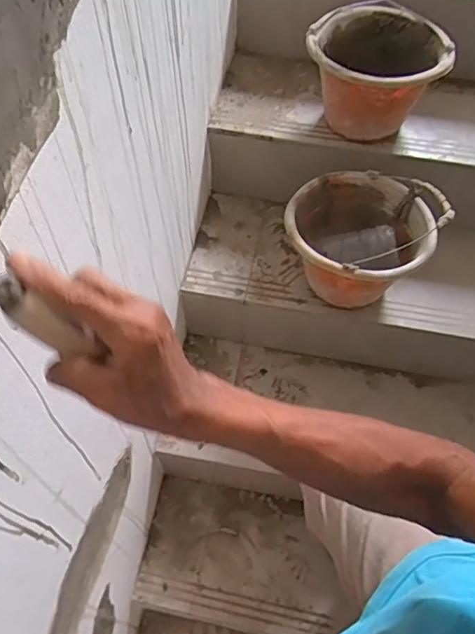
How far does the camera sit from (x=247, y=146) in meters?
1.032

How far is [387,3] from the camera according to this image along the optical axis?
93.2 cm

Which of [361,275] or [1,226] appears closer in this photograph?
[1,226]

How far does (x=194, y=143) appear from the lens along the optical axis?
94.2 cm

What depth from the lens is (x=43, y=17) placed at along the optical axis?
0.417m

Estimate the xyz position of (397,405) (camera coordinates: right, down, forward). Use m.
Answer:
(0.336, 0.187, 1.091)

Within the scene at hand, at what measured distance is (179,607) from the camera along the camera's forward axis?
3.428 ft

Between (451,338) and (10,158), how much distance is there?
2.704ft

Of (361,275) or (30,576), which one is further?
(361,275)

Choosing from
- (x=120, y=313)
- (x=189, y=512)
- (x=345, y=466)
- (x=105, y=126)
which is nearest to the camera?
(x=120, y=313)

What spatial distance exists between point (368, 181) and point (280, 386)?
0.438 metres

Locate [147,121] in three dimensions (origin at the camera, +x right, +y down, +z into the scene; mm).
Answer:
(-118, -257, 688)

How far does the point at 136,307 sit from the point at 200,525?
91.5 cm

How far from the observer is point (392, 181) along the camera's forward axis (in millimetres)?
935

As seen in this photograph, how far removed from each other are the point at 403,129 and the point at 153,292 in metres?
0.597

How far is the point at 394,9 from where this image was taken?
92.8cm

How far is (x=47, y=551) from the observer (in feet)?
1.962

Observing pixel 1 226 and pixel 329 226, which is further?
pixel 329 226

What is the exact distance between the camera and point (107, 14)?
1.710ft

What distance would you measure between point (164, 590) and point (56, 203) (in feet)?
2.853

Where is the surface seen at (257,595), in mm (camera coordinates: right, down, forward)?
(40, 563, 1056)

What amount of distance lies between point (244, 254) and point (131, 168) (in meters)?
0.440

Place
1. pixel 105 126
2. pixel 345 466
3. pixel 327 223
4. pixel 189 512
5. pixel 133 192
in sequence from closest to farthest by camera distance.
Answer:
pixel 345 466 < pixel 105 126 < pixel 133 192 < pixel 327 223 < pixel 189 512
